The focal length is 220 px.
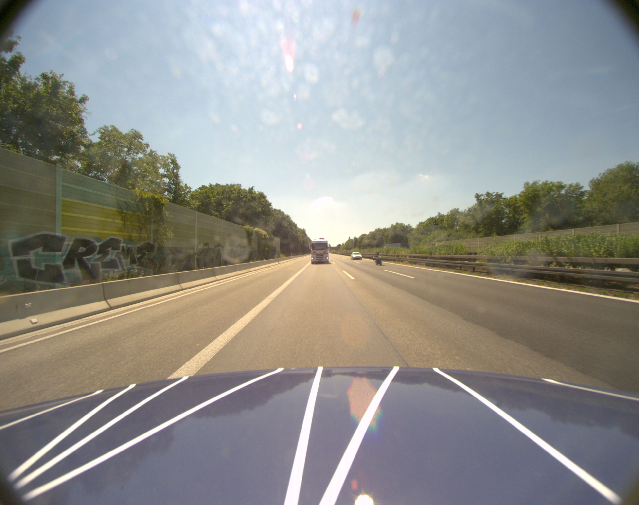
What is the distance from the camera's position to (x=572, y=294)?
309 inches

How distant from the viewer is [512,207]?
45.7m

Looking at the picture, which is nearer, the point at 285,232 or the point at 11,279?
the point at 11,279

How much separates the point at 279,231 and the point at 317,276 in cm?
4959

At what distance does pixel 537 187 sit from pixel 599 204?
876 centimetres

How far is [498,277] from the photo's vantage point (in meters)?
12.3

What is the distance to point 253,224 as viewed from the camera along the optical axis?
1510 inches

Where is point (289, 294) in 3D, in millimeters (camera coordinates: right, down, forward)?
(-1283, 1640, 9283)

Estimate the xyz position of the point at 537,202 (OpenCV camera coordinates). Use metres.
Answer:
(34.98, -8.46, 36.19)

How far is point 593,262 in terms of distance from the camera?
26.4 ft

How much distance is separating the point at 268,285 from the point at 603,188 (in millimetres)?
43427

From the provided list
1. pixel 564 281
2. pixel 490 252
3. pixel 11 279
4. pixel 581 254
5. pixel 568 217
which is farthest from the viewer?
pixel 568 217

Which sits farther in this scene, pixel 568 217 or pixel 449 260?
pixel 568 217

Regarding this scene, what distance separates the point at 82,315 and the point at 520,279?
17059 mm

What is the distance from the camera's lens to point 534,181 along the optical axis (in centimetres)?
3713

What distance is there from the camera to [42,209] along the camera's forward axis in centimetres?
705

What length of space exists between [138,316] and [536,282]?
51.0 ft

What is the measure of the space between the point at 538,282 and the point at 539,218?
1439 inches

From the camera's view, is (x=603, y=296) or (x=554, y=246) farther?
(x=554, y=246)

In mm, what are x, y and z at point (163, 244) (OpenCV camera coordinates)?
(-8513, -566, 12178)

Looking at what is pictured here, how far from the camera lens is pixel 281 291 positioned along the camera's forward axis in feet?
32.7

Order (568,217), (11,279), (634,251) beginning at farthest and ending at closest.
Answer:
(568,217)
(634,251)
(11,279)

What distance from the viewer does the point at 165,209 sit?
12.4 meters
